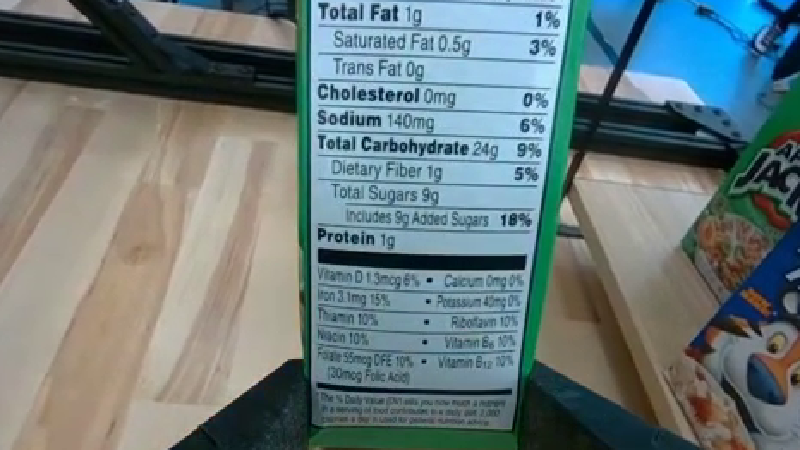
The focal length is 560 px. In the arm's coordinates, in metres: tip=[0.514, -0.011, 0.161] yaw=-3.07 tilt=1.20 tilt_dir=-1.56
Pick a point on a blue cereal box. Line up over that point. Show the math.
Blue cereal box: pixel (795, 377)
Spot straight below the gripper: (425, 386)
Gap right in the image ≈ 0.149 m
Gap up in the image ≈ 0.056 m
Image right, in the arm's axes = (cos(yaw), sin(yaw)) = (cos(-3.07), sin(-3.07)) = (-0.997, -0.072)
Image up, in the arm's axes = (-sin(yaw), cos(yaw)) = (0.072, -0.997)
Move = gap right × image right + gap up × image up = 0.149 × (-0.997, -0.072) + 0.056 × (0.072, -0.997) = (-0.145, -0.067) m
Target = tip + move = (0.514, -0.011) + (-0.145, -0.067) = (0.369, -0.078) m
Distance to move = √((-0.145)² + (-0.067)²) = 0.160 m
Already lined up (within 0.02 m)? 0.160 ≥ 0.02, so no
